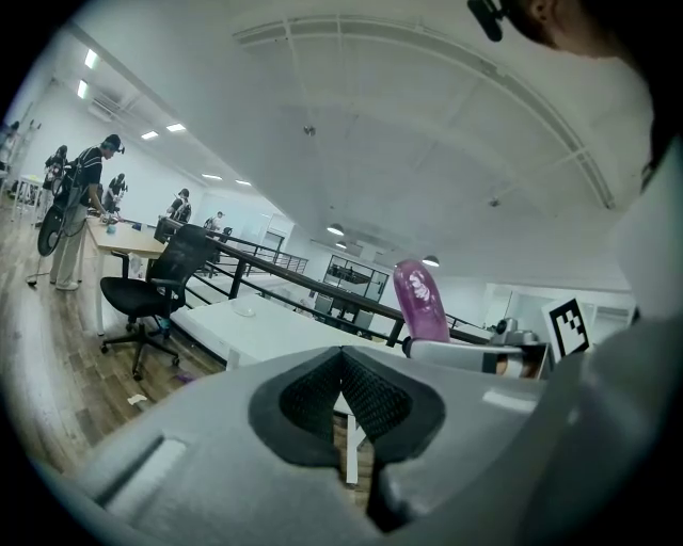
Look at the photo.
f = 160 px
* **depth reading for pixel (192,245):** 1.2 m
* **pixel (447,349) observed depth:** 0.1 m
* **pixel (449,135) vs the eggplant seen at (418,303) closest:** the eggplant seen at (418,303)
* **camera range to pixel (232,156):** 2.0 m
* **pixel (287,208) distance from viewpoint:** 4.6 m
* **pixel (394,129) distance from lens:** 2.0 m
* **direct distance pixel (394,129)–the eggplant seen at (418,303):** 3.1 m
